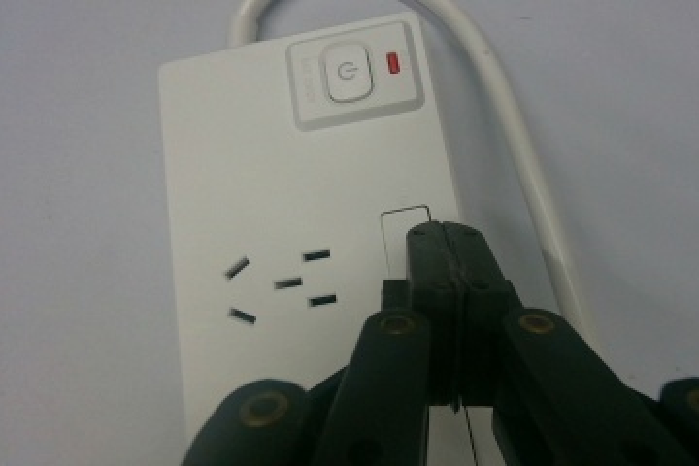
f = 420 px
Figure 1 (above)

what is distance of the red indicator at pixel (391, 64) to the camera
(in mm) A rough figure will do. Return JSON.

{"result_mm": 123}

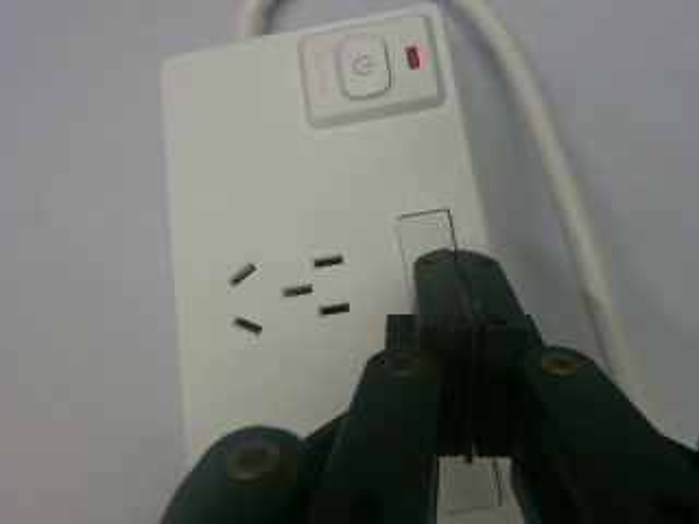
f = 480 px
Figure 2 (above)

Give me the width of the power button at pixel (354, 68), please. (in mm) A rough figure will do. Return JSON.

{"result_mm": 14}

